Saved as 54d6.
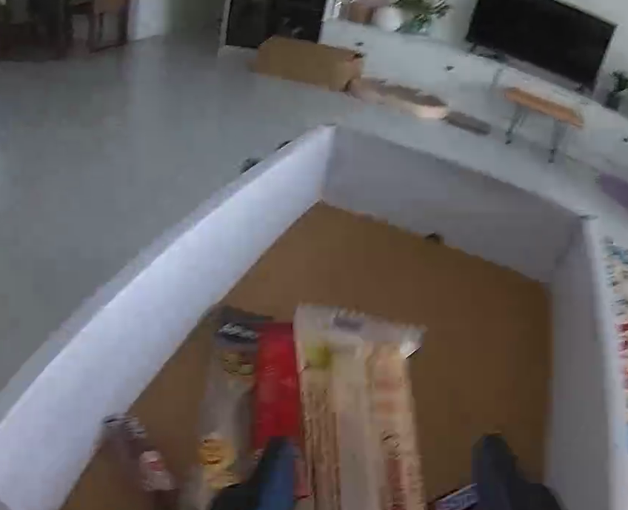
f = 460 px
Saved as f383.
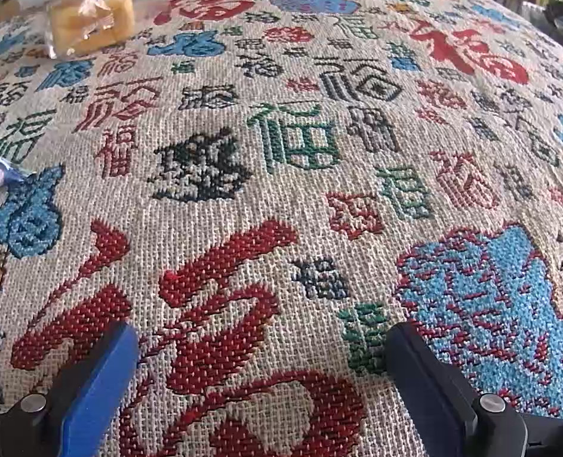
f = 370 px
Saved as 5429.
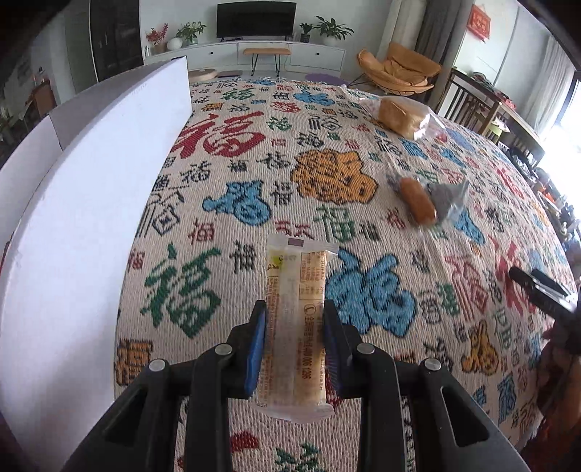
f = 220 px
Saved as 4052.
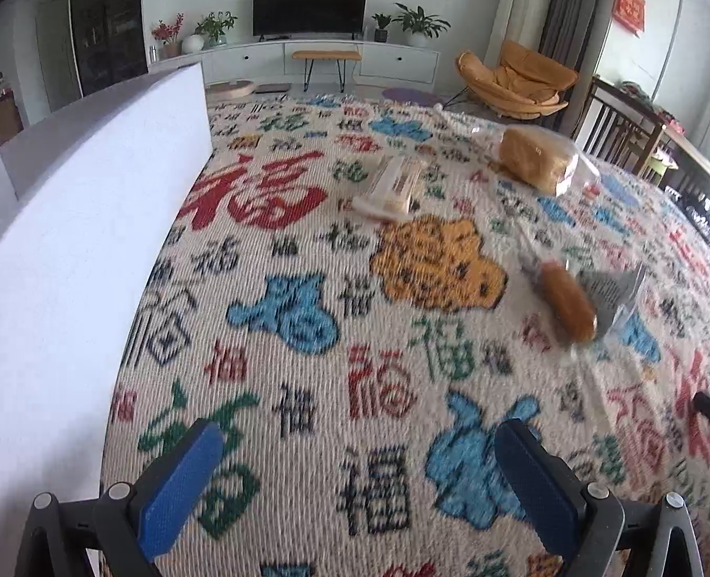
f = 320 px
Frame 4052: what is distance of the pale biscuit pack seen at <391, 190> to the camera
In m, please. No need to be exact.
The z-distance from the camera to the pale biscuit pack seen at <391, 190> is 0.2 m.
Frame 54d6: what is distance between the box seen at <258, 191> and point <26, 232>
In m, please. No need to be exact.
Between the box seen at <258, 191> and point <26, 232>, the distance is 1.4 m.
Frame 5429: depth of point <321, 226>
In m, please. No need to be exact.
Point <321, 226> has a depth from the camera of 0.2 m.
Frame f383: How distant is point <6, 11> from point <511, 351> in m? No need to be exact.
The distance of point <511, 351> from point <6, 11> is about 3.0 m.
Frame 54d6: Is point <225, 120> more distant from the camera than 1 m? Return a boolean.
true
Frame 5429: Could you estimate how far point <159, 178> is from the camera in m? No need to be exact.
The camera is separated from point <159, 178> by 0.2 m.
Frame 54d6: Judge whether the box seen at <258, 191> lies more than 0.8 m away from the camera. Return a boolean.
false
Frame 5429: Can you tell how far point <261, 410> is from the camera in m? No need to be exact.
Point <261, 410> sits 0.1 m from the camera.
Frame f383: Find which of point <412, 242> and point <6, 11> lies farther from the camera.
Comparing point <412, 242> with point <6, 11>, the object at greater depth is point <6, 11>.
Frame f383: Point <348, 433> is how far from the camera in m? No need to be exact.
Point <348, 433> lies at roughly 0.1 m from the camera.
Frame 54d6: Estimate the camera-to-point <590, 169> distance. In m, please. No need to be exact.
The range from the camera to point <590, 169> is 2.4 m.
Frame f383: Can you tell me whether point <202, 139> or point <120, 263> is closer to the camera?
Of point <202, 139> and point <120, 263>, the lower depth value goes to point <120, 263>.
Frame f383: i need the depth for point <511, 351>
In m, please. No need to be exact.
From where the picture was taken, point <511, 351> is about 0.1 m away.
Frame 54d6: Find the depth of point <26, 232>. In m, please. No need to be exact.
The distance between the lens and point <26, 232> is 1.4 m.
